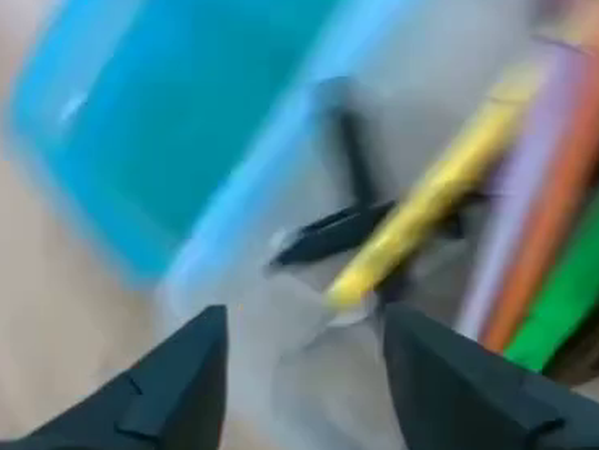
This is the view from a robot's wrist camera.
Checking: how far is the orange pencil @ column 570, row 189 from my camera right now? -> It's roughly 12.9 cm from the lens.
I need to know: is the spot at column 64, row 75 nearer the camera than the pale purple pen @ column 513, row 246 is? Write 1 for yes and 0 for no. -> 0
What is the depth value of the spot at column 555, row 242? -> Depth: 13.1 cm.
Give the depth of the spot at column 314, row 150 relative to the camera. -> That's 19.9 cm.
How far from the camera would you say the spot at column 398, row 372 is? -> Its depth is about 9.8 cm.
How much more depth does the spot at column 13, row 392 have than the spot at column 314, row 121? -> Around 6.3 cm, I think.
